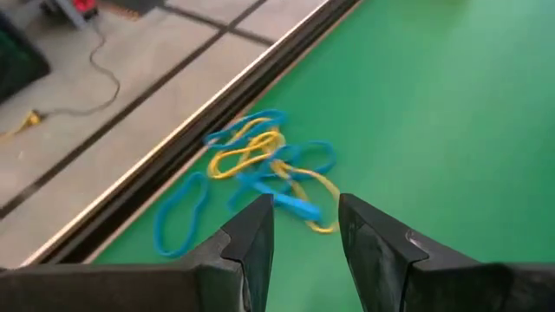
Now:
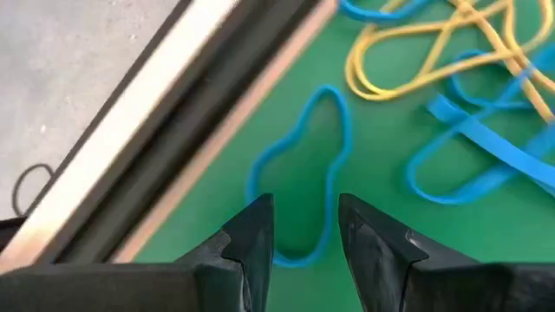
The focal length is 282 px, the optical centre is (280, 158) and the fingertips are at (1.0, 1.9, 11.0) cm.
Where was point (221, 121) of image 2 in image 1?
[147, 200]
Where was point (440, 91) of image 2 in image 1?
[241, 171]
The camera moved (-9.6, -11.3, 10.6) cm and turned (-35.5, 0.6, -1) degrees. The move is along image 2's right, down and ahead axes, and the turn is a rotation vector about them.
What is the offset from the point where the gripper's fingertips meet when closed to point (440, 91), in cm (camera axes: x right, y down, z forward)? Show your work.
In image 1: (241, 171)
Lens distortion: small
Corrected for the turn = (241, 171) rotated by (35.5, -0.6, 1) degrees = (232, -25)
Disparity in x = 232 - 440 = -208 px
Pixels from centre = 232 - 280 = -48 px
Depth = (focal length * move right - pixels from centre * move ahead) / disparity = (282 * (-9.6) - (-48) * 10.6) / (-208) = (-2707.2 - (-508.8)) / (-208) = -2198.4 / (-208) = 10.6 cm
Right of the camera = (x - centre x) * depth / focal length = (440 - 280) * 10.6 / 282 = 6.0 cm
Down from the camera = (y - centre y) * depth / focal length = (91 - 158) * 10.6 / 282 = -2.5 cm
From the fingertips = (right, down, depth) - fingertips = (6.0, -2.5, 10.6) - (1.0, 1.9, 11.0) = (5.0, -4.4, -0.4) cm
Between the fingers? no
